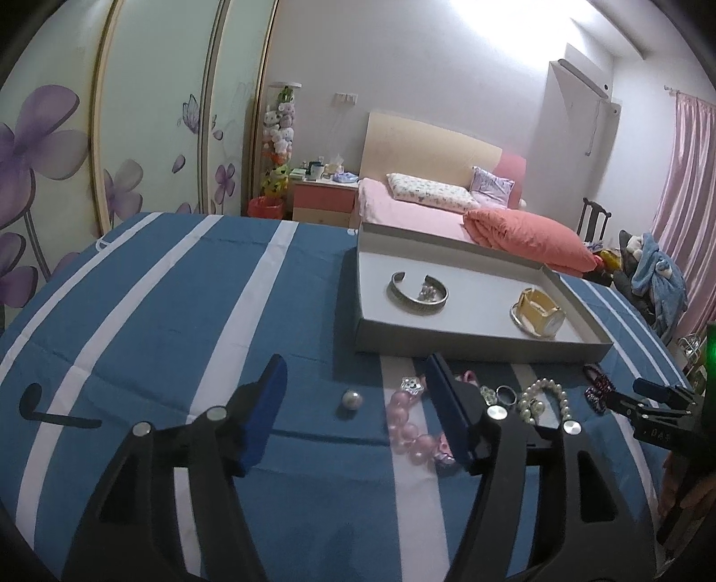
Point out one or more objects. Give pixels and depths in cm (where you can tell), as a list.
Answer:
- pink bead bracelet (410, 428)
- grey tray (475, 347): 21.5 cm
- white pearl bracelet (539, 396)
- yellow watch (539, 311): 26.3 cm
- single loose pearl (351, 399): 17.2 cm
- silver cuff (417, 291)

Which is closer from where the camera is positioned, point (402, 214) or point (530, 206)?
point (402, 214)

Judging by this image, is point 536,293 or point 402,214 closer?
point 536,293

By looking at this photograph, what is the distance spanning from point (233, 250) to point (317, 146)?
198.5 centimetres

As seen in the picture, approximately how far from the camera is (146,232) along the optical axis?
329mm

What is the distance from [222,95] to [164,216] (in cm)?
130.4

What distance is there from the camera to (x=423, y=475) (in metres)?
0.139

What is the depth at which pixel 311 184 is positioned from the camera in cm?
181.0

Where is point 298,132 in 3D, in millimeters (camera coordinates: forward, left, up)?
(1883, 470, 1261)

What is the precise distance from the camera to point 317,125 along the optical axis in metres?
1.862

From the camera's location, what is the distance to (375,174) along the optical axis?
2.040m

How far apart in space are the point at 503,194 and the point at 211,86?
227.0cm

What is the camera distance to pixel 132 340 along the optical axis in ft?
0.571

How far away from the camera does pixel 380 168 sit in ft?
6.606

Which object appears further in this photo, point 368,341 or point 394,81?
point 394,81

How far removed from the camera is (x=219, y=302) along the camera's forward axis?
0.237 metres

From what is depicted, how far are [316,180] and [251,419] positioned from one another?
1.980 metres

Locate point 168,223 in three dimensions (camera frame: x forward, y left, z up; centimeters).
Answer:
(36.5, 31.1, 11.3)
